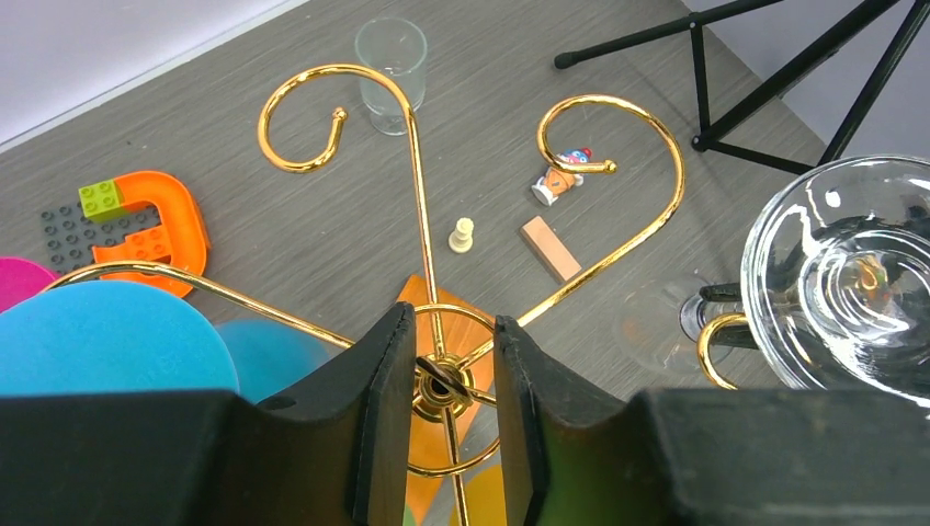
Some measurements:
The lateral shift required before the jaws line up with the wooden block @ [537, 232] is 0.083 meters to the right.
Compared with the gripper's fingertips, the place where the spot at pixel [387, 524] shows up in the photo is lower.
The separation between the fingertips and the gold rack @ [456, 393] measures 0.023 meters.
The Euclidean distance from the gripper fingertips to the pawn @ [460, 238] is 0.335 meters.
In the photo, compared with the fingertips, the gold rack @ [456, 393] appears lower.
